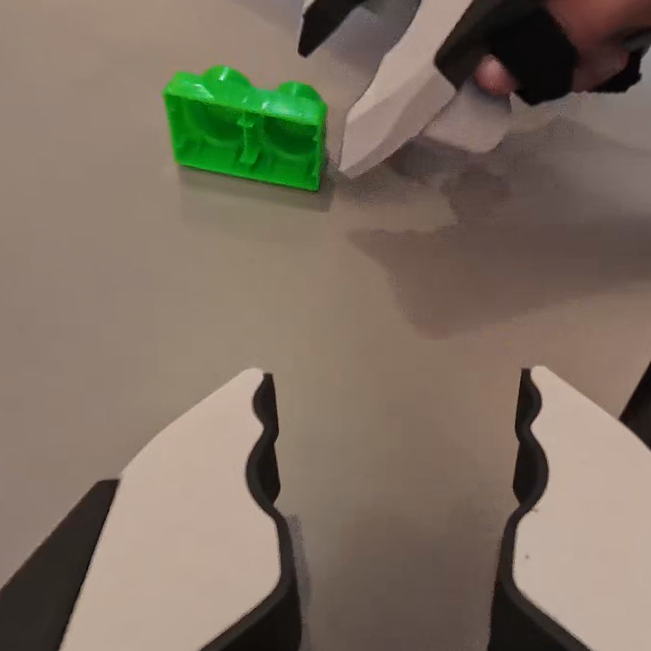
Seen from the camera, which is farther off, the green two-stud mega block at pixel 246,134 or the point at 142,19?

point at 142,19

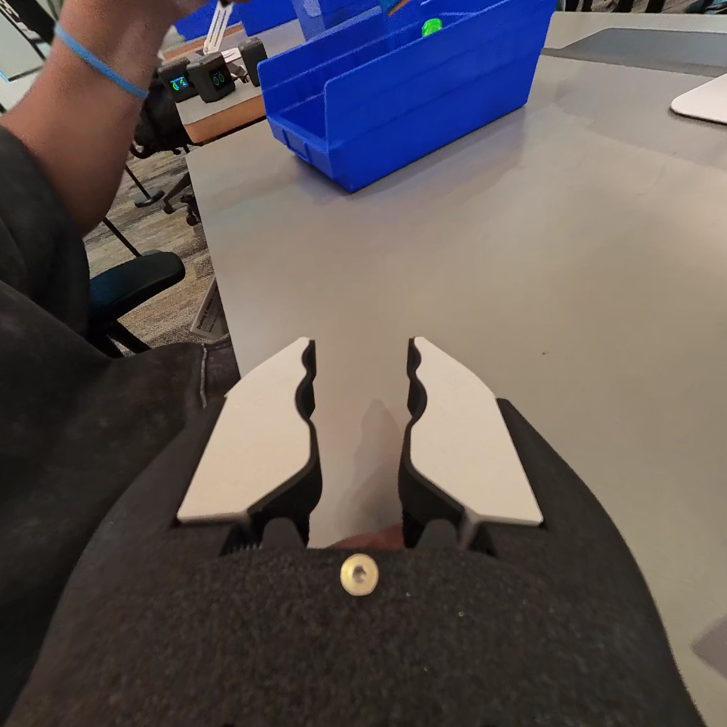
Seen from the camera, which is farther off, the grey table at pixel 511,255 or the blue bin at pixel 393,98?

blue bin

